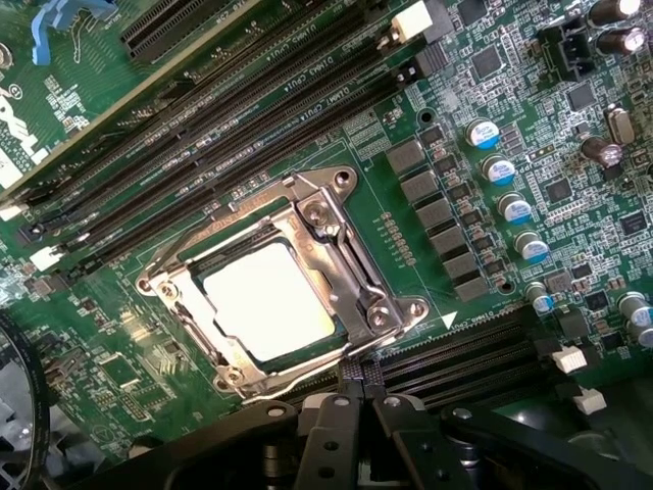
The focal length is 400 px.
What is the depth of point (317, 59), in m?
0.12
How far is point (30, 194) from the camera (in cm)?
13.4
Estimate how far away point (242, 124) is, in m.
0.13
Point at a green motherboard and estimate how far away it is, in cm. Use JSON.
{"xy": [480, 113], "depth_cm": 12.2}
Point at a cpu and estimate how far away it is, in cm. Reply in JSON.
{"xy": [270, 300], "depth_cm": 15.2}
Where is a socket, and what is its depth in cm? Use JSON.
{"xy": [337, 230], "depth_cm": 14.1}
